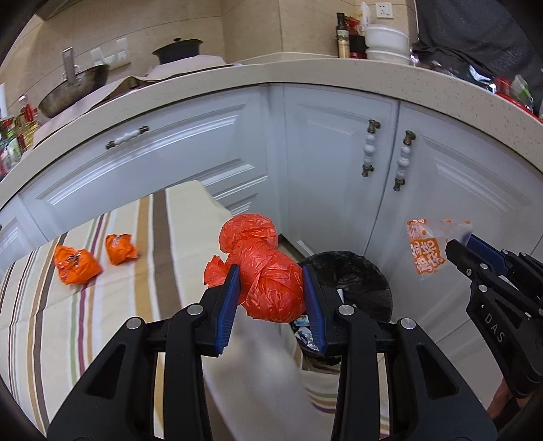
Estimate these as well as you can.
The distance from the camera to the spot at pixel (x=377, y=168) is 38.0 cm.
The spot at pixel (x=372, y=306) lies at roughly 43.3 cm from the camera.
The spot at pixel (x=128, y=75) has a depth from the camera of 62.5 cm.
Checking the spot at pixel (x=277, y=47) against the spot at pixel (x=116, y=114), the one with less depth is the spot at pixel (x=116, y=114).
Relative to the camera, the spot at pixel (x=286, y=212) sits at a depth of 81.1 cm.
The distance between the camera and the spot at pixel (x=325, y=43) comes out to 59.6 cm.
